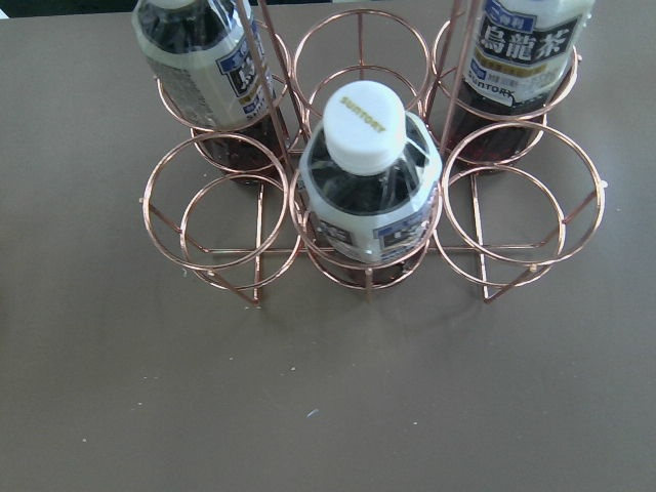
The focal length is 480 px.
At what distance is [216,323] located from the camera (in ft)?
1.234

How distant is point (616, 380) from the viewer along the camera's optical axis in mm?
339

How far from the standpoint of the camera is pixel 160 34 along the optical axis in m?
0.228

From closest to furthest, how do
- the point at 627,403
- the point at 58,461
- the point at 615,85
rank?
the point at 627,403, the point at 58,461, the point at 615,85

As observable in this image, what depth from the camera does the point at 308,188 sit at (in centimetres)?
21.0

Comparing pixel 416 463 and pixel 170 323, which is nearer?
pixel 416 463

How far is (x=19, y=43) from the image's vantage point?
473 mm

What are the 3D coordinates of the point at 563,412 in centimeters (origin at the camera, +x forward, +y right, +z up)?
(33.6, 16.6, -11.6)

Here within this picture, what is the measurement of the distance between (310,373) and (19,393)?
9.08 inches

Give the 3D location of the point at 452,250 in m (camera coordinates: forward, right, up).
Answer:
(0.373, 0.097, -0.001)

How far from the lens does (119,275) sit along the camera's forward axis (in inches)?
15.55

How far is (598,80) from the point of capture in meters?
0.406

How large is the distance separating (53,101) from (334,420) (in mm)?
387

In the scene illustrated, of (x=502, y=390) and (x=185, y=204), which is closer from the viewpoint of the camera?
(x=502, y=390)

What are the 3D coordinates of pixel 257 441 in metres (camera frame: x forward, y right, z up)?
(0.348, -0.052, -0.141)

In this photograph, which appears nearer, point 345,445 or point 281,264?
point 345,445

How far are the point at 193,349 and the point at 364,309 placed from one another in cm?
13.7

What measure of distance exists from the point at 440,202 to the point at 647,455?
0.235 metres

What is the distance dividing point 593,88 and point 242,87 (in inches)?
12.27

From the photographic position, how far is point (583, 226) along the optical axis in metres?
0.372

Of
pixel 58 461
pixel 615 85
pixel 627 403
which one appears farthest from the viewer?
pixel 615 85

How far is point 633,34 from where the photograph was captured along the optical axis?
0.415m

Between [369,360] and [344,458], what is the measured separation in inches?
2.80
